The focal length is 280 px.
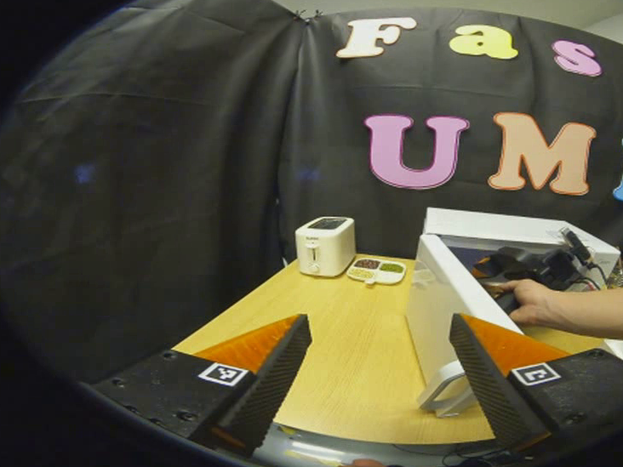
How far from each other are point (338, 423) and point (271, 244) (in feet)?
2.63

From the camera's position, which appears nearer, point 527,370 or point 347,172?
point 527,370

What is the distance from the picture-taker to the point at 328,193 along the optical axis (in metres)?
0.91

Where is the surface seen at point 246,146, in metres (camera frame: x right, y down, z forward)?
(-0.226, -0.311, 0.833)

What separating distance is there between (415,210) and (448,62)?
1.855 feet

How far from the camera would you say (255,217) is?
3.109ft

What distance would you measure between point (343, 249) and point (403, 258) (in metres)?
0.24

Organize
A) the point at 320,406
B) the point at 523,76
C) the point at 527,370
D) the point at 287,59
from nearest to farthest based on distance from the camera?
the point at 527,370 → the point at 320,406 → the point at 523,76 → the point at 287,59

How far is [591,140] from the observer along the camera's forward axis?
17.20 inches

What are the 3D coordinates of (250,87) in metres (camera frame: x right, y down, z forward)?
(-0.230, -0.521, 0.751)

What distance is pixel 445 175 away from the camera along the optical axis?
727 mm

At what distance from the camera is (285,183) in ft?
3.17

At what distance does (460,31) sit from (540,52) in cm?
28.5

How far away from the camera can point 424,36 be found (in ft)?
1.95

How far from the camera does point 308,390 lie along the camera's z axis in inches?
15.00

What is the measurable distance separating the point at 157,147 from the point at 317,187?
0.55 meters

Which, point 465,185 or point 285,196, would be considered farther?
point 285,196

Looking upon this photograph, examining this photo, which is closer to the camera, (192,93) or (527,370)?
(527,370)

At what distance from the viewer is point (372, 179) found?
83.0cm

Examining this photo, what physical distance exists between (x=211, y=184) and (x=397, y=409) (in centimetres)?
77.8

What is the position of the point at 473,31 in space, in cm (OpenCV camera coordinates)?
(45.6, -75.0, 51.7)

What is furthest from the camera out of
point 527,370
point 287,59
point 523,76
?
point 287,59

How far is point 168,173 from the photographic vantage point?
66.5cm
